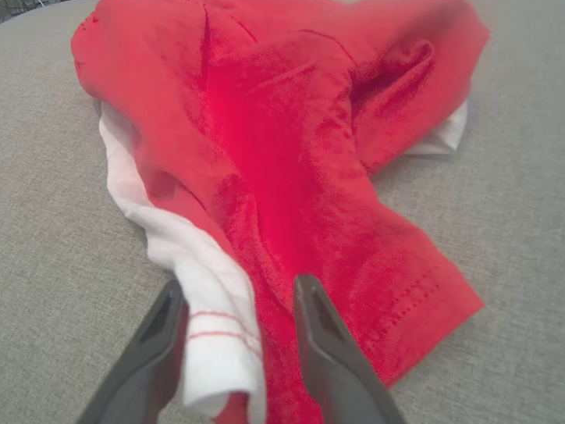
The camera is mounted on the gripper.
the white striped hem at (221,331) distance from pixel (200,289) ... 1.6 cm
pixel (167,90) vs the white striped hem at (221,331) farther ... Pixel (167,90)
pixel (53,326) → pixel (156,258) length ... 6.6 cm
pixel (218,26) camera distance ... 23.6 cm
measured depth of pixel (53,326) ... 16.2 cm
line length pixel (247,87) to pixel (218,26) ... 7.4 cm
